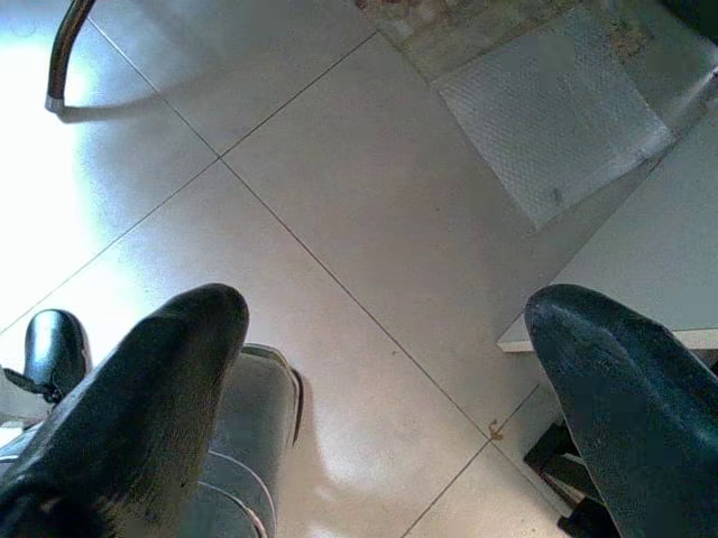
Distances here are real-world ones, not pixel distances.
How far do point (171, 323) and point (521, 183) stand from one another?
719mm

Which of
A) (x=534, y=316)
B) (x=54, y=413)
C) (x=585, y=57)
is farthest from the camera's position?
(x=585, y=57)

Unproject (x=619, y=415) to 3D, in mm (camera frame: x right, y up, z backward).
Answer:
(41, -24, -71)

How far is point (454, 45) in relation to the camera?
749 millimetres

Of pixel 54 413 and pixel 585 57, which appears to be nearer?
pixel 54 413

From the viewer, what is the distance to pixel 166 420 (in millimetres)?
65

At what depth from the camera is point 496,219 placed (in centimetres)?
70.5

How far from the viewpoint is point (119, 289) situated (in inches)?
24.59

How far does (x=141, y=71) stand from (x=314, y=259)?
0.392 meters

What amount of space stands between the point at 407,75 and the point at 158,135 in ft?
1.303

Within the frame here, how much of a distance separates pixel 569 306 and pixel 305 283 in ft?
1.921

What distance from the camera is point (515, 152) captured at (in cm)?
72.5

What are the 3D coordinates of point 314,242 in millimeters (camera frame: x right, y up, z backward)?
(-65, 34, -669)

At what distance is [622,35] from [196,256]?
80.2cm

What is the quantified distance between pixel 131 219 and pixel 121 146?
0.113 meters

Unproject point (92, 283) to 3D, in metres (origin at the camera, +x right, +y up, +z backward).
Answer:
(-0.367, -0.023, -0.623)

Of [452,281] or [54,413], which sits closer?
[54,413]

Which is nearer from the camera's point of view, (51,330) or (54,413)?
(54,413)

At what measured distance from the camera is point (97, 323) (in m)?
0.613

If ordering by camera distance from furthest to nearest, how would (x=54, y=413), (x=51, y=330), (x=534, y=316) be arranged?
(x=51, y=330) → (x=534, y=316) → (x=54, y=413)

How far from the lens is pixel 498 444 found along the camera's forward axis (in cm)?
66.0

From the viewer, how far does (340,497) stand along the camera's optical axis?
24.44 inches

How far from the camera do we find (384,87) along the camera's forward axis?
72.3 cm
